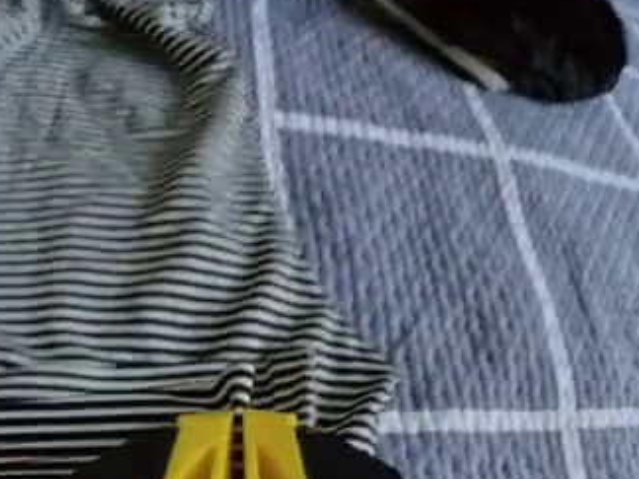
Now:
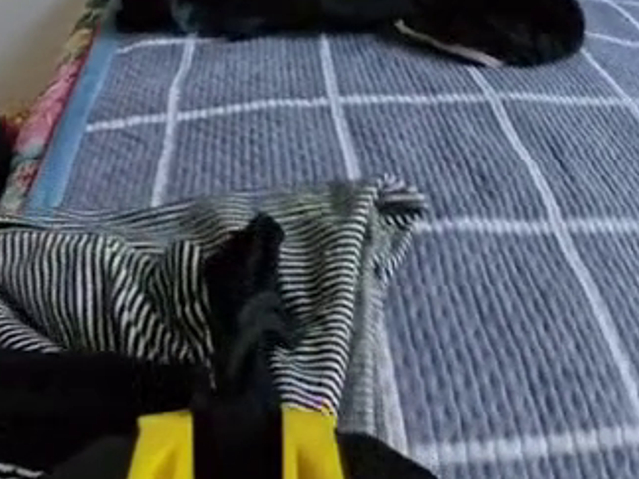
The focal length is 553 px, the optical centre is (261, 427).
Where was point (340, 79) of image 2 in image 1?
[280, 72]
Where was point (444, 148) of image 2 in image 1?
[431, 246]
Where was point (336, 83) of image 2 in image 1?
[273, 80]
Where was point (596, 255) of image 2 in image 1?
[608, 474]
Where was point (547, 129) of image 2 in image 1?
[564, 224]
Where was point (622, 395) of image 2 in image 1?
out of view
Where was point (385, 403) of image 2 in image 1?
out of view
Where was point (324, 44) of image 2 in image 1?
out of view
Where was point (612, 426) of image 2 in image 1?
out of view
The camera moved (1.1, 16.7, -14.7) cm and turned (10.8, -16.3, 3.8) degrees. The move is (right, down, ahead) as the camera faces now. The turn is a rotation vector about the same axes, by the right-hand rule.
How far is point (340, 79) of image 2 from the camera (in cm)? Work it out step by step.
In image 1: (280, 72)
Lens distortion: too large to triangulate
Depth by eye ≈ 44.9 cm
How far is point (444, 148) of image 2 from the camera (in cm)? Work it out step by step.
In image 1: (431, 246)
Lens distortion: too large to triangulate
Depth by eye ≈ 39.2 cm
